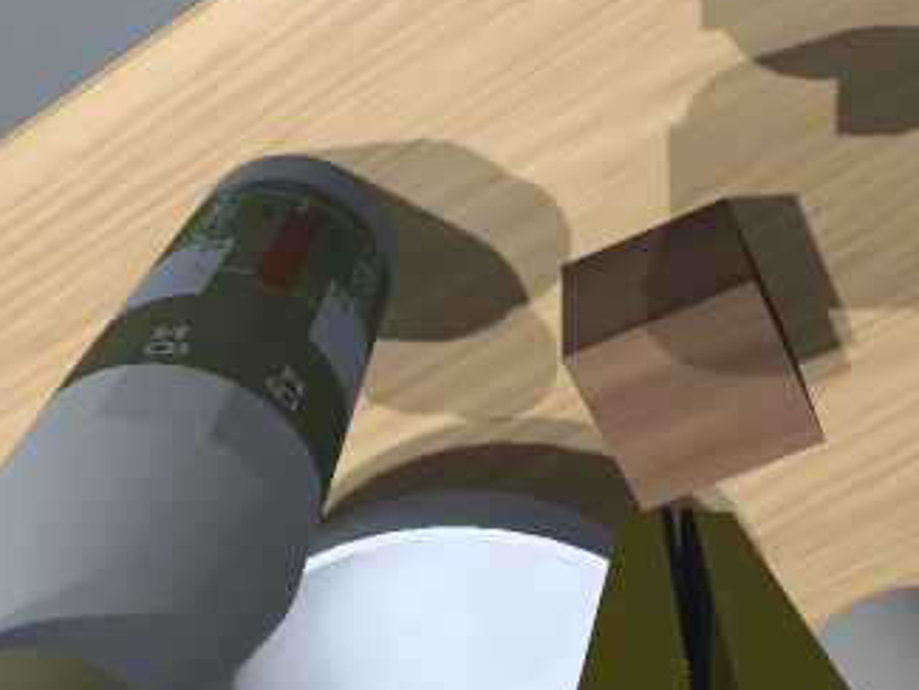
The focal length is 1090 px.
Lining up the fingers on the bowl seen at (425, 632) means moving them 5 cm left and 11 cm down.
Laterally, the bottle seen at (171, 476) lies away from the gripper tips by 7 cm left.
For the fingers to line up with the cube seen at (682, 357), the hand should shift 1 cm right.
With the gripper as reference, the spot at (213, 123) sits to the left.
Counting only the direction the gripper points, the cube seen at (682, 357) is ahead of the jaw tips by 10 cm.
